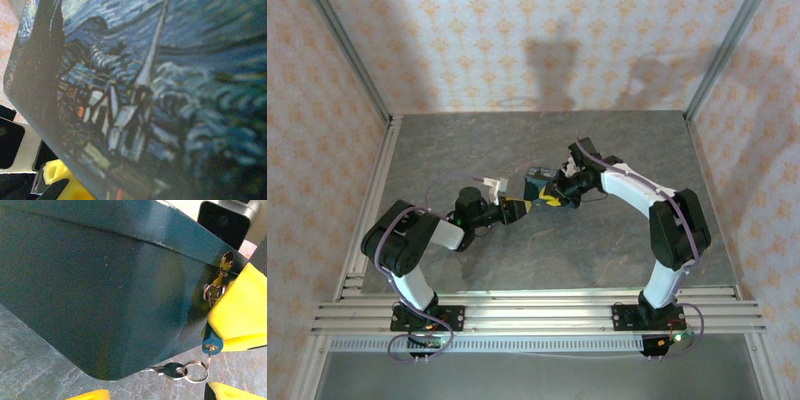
Question: how much up/down does the arm need to go, in the gripper frame, to face the box seen at (91, 281) straight on
Answer: Up by 0.047 meters

Question: Can you confirm the jaws are lined up with the small metal padlock seen at (212, 339) to within 0.05 meters? (yes/no)
Answer: Yes

Question: Do I correct left or right to get aligned with the box seen at (91, 281)?
Answer: Left

Question: How much more must the gripper move forward for its fingers to be level with the small metal padlock seen at (212, 339)?
Answer: 0.030 meters

Question: How far ahead, along the approach direction, is the box seen at (91, 281) from the gripper fingers?
Answer: 0.011 meters

